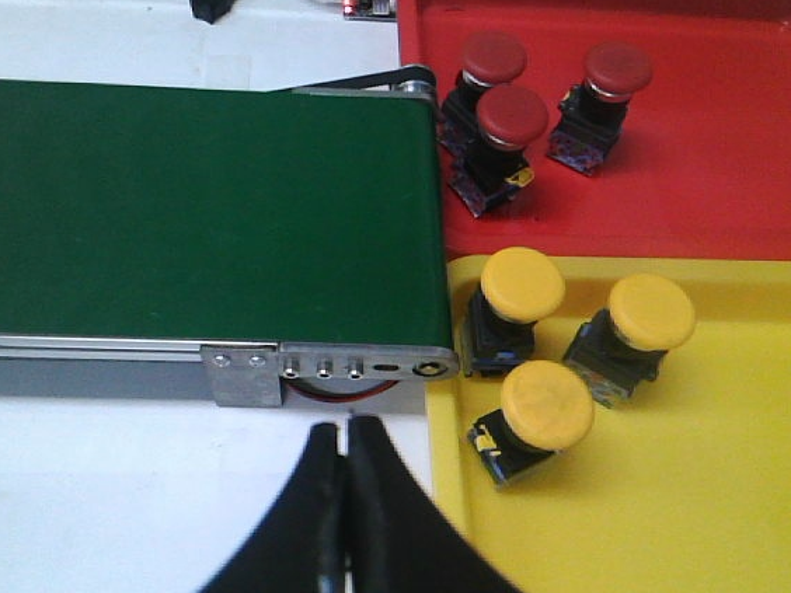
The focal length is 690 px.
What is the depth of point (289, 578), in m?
0.07
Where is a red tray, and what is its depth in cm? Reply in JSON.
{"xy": [696, 181], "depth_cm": 44.4}
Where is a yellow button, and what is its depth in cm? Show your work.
Location: (651, 311)
Endpoints: (609, 311), (693, 311)
Size in pixels = 693 - 609 = 84 px
Real size ~ 3.6 cm
Depth = focal length * real size / size in pixels = 690 * 3.6 / 84 = 29.6 cm
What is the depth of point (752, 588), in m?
0.32
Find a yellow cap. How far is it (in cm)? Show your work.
Location: (523, 288)
Endpoints: (500, 251), (543, 317)
Size in pixels = sqrt((543 - 500)**2 + (317 - 251)**2) = 79 px
Real size ~ 3.6 cm
Depth = focal length * real size / size in pixels = 690 * 3.6 / 79 = 31.4 cm
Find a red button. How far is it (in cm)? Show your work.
Location: (492, 55)
Endpoints: (463, 58), (526, 58)
Size in pixels = 526 - 463 = 63 px
Real size ~ 3.5 cm
Depth = focal length * real size / size in pixels = 690 * 3.5 / 63 = 38.3 cm
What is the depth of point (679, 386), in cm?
37.1
